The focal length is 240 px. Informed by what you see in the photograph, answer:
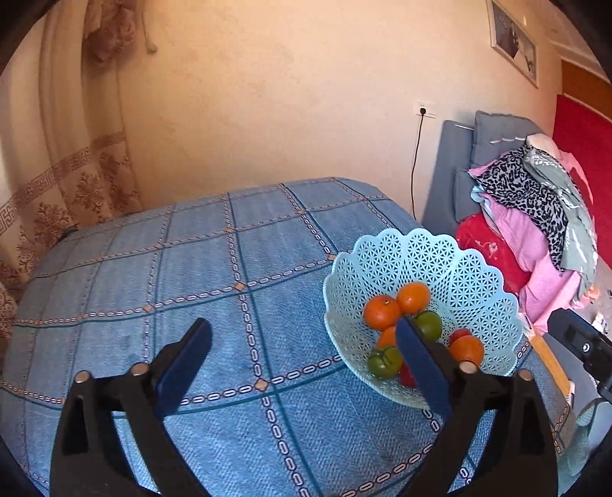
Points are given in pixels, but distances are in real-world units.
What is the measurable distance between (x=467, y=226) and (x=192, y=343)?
1490 millimetres

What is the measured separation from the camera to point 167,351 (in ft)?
0.251

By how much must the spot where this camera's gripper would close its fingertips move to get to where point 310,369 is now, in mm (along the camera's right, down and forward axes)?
(7, 77, 74)

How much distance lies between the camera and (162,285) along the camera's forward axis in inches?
10.89

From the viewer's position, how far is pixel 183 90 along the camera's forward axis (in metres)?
0.717

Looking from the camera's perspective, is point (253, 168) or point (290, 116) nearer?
point (290, 116)

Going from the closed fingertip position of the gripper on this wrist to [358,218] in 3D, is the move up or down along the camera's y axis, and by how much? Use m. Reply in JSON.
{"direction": "up", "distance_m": 0.093}

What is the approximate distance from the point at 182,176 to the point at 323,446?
3.662ft

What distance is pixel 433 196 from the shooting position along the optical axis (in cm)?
138.0

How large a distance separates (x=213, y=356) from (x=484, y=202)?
1457mm

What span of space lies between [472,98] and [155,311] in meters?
1.928

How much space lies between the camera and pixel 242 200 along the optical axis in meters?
0.465

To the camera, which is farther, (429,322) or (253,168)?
(253,168)

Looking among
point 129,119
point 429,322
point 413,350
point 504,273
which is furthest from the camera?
point 504,273

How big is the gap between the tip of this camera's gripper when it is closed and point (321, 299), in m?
0.138

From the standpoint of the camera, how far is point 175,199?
1001 mm

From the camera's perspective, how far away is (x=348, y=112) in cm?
98.4

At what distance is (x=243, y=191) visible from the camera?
0.502 metres

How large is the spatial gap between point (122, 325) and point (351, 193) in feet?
1.527

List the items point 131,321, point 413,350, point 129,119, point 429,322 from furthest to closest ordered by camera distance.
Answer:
point 129,119 > point 131,321 > point 429,322 > point 413,350

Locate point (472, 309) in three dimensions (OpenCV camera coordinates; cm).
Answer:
(20.3, 6.9, 22.2)

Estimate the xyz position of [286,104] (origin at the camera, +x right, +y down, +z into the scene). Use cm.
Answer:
(-7.7, -65.6, 89.6)

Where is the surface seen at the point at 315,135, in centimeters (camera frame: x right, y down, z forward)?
(5.6, -55.5, 102.2)

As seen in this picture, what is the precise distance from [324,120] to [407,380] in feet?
3.616

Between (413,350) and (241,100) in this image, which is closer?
(413,350)

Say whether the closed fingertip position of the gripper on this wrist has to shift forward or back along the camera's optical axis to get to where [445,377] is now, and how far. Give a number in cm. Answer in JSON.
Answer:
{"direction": "back", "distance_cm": 6.8}

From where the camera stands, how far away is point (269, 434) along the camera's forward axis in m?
0.155
